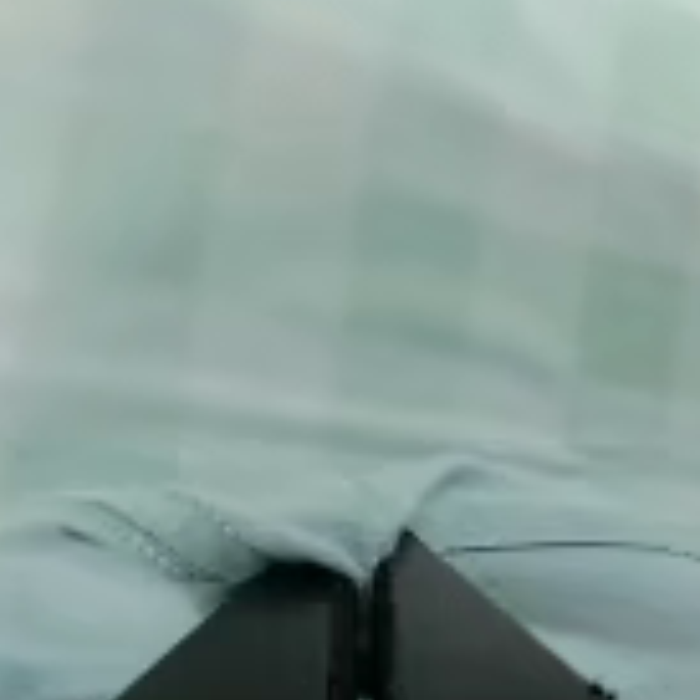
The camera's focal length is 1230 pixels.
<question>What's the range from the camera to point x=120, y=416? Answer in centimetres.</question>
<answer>29.0 centimetres</answer>
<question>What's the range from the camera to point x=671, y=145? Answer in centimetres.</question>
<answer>37.2 centimetres</answer>
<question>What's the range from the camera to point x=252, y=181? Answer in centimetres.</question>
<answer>30.9 centimetres</answer>
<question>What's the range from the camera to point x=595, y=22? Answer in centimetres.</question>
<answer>36.1 centimetres</answer>
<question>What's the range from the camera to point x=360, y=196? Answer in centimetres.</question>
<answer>32.2 centimetres</answer>
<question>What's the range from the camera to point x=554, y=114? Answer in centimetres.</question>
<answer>35.2 centimetres</answer>
